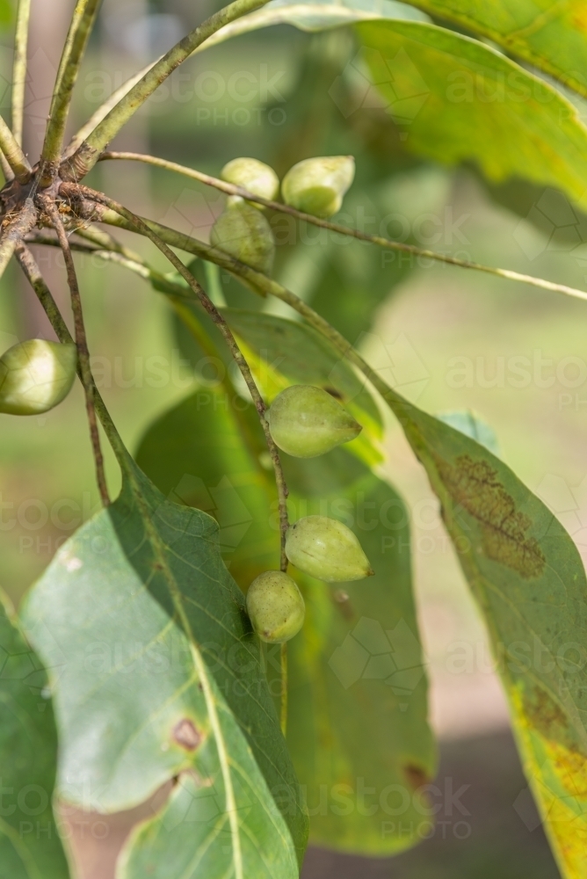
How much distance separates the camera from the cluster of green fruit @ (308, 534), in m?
0.260 m

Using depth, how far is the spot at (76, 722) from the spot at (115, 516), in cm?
4.1 cm

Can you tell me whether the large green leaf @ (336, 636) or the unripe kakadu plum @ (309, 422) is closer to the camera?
the unripe kakadu plum

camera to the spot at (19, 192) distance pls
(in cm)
26.1 cm

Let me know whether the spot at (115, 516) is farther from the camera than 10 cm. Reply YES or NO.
YES

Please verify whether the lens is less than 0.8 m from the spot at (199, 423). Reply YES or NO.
YES

